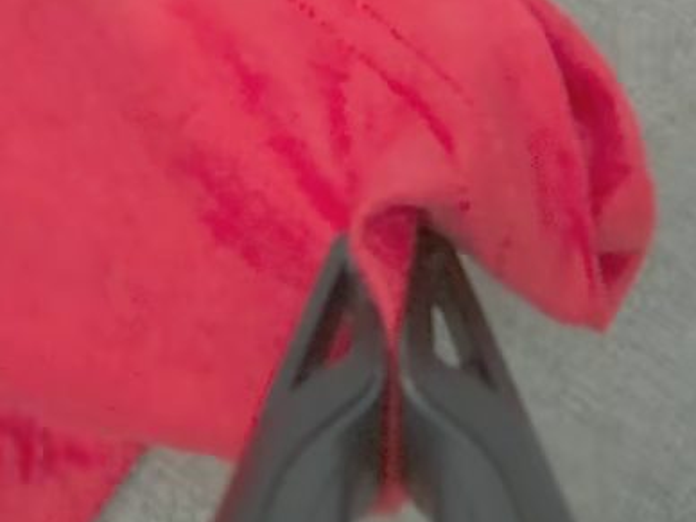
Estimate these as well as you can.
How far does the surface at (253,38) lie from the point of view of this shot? 17.6 cm.
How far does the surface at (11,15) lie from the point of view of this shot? 19.0 cm.
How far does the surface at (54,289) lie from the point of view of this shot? 18.3 cm.
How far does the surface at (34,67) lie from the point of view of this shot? 18.9 cm.
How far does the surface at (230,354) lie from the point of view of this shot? 18.1 cm.
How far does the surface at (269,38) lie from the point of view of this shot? 17.4 cm.
